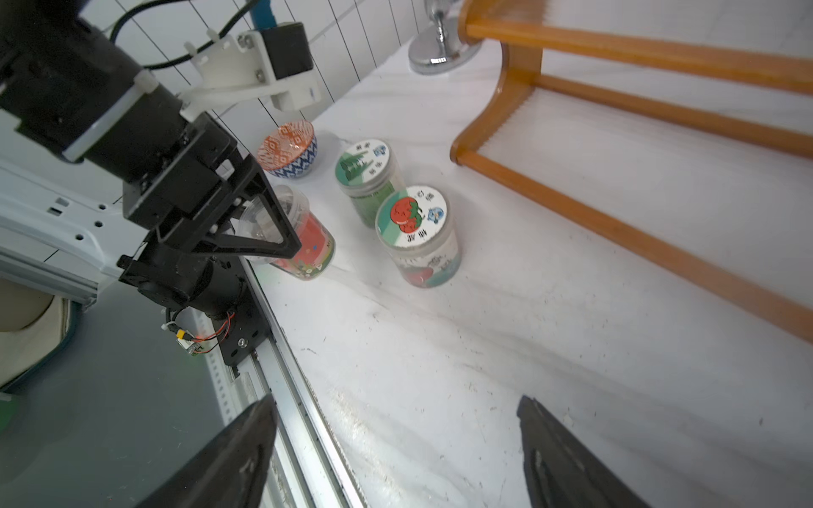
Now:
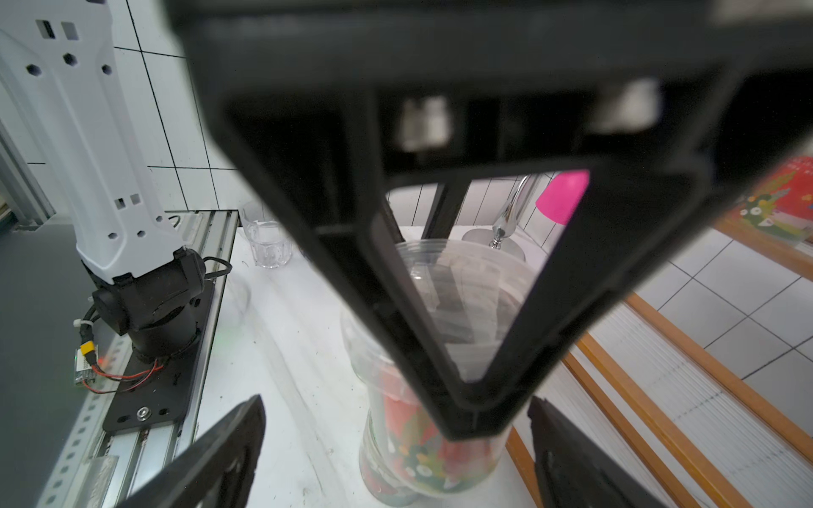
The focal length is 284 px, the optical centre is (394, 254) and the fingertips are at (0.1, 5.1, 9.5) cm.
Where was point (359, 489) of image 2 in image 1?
[411, 290]
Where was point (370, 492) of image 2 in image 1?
[418, 287]
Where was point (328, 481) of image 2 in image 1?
[388, 300]
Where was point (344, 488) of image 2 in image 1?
[401, 298]
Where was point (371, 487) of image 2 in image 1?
[416, 282]
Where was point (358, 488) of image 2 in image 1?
[410, 291]
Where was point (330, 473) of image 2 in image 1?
[386, 296]
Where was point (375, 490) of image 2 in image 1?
[419, 281]
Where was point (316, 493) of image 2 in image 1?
[383, 311]
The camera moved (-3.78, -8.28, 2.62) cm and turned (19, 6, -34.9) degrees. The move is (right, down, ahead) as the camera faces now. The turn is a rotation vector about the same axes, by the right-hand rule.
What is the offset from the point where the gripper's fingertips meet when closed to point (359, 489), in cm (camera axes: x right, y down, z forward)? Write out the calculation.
Same point in image 1: (411, 290)
Lens distortion: small, but non-square pixels can throw off triangulation
Depth ≈ 29.3 cm
Right of the camera ≈ -3.6 cm
Down from the camera ≈ 22.6 cm
Offset = (right, down, depth) - fingertips = (-3.6, 22.6, 29.3) - (0.1, 5.1, 9.5) = (-3.7, 17.5, 19.8) cm
Between the fingers? no
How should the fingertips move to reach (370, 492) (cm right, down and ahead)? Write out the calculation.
Same point in image 1: (418, 287)
Lens distortion: small, but non-square pixels can throw off triangulation
Depth ≈ 29.2 cm
Right of the camera ≈ -2.5 cm
Down from the camera ≈ 22.9 cm
Offset = (right, down, depth) - fingertips = (-2.5, 22.9, 29.2) - (0.1, 5.1, 9.5) = (-2.6, 17.8, 19.7) cm
Between the fingers? no
